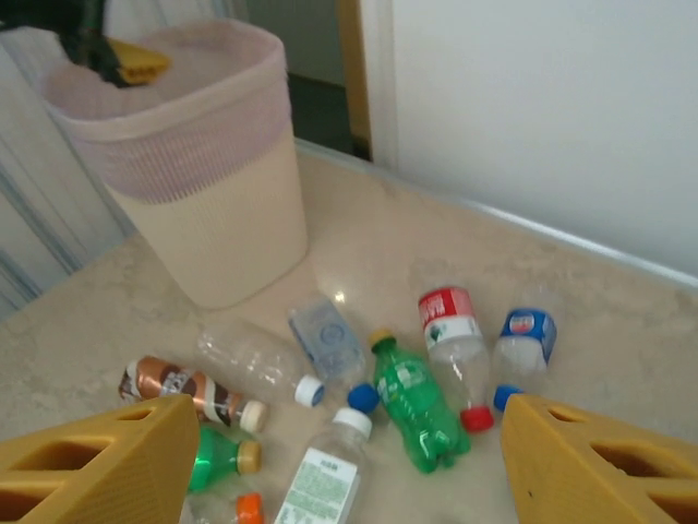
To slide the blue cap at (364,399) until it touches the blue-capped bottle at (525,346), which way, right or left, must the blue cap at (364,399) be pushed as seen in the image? right
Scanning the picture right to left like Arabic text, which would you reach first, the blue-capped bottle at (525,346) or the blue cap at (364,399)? the blue-capped bottle
